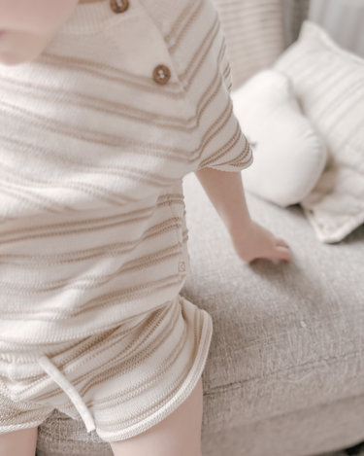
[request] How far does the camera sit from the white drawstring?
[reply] Around 69.9 cm.
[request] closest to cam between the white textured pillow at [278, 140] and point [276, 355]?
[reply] Point [276, 355].
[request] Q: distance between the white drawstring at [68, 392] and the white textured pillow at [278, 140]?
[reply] Around 54.8 cm.
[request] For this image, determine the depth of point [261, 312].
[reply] Around 85.2 cm.
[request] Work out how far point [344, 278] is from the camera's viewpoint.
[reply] Around 89.2 cm.
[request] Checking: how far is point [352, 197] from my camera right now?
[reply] Around 96.1 cm.
